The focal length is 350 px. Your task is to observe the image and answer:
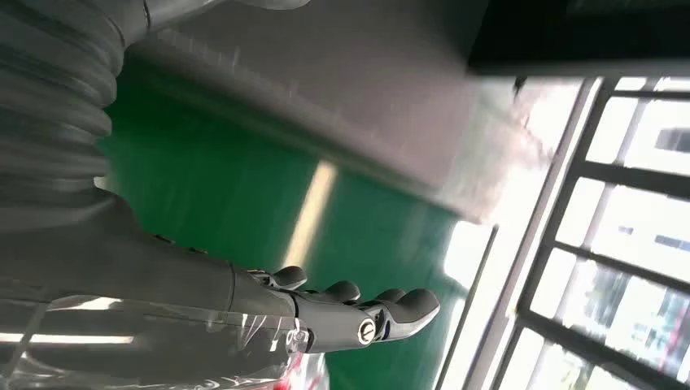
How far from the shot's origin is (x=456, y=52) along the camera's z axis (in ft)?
1.25

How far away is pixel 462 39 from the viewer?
383 millimetres

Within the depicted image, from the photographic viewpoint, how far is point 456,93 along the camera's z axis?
0.41 meters

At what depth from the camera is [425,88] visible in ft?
1.23

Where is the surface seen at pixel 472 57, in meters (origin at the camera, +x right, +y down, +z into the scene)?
(0.148, -0.165, 0.402)

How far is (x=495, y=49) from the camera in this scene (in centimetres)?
38.4

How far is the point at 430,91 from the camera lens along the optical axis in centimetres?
37.8

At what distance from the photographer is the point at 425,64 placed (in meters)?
0.36

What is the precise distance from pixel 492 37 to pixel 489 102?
88 mm

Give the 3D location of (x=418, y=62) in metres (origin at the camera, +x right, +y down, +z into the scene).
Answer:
(0.076, -0.140, 0.354)

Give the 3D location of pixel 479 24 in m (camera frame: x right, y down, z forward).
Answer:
(0.154, -0.199, 0.395)

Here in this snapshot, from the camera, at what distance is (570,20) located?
1.091 ft

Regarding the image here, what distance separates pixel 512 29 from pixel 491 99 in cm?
9.7

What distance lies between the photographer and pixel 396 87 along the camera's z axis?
349 millimetres
